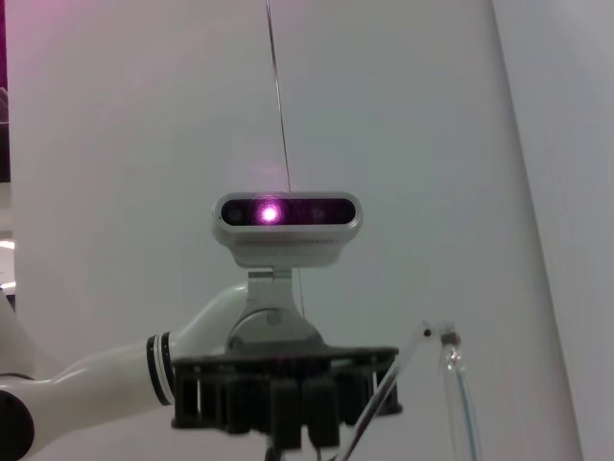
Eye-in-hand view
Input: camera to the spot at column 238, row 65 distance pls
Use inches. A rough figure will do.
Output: It's 36 inches away.
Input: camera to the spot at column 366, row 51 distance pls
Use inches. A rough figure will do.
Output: It's 37 inches away.
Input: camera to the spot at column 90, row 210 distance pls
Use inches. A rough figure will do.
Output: It's 34 inches away.
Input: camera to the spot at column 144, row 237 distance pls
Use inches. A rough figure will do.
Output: It's 34 inches away.
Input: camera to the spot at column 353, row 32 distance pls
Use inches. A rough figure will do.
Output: It's 37 inches away.
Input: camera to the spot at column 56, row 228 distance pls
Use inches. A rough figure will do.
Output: It's 33 inches away.
